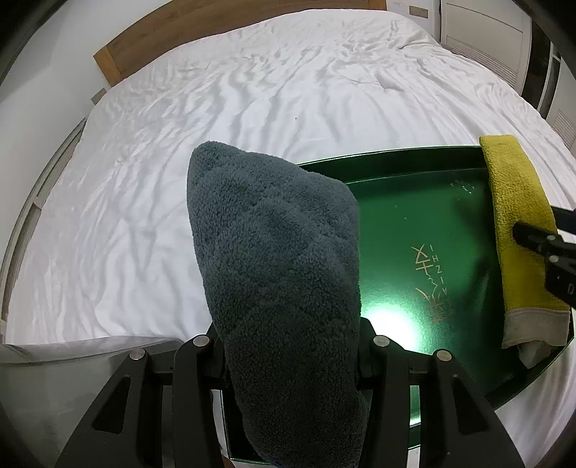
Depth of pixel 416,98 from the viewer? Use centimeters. about 22.7cm
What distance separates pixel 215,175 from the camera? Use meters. about 0.077m
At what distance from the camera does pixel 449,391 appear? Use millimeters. about 44mm
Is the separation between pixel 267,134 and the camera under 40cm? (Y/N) Y
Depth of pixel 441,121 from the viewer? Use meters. about 0.197m
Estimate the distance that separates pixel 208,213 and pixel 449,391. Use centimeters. about 10.2cm
